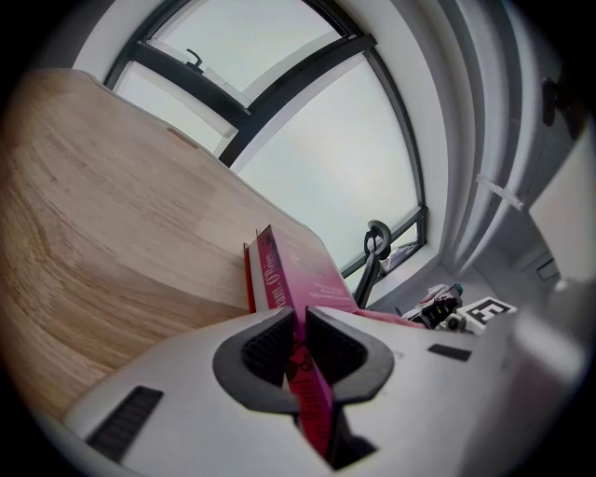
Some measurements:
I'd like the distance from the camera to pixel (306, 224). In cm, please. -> 112.7 cm
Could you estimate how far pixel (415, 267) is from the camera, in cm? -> 173.6 cm
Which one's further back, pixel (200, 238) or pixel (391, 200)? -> pixel (391, 200)
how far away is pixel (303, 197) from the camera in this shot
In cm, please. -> 97.0 cm
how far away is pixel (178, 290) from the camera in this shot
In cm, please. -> 10.2 cm
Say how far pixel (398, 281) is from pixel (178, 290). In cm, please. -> 247.0 cm
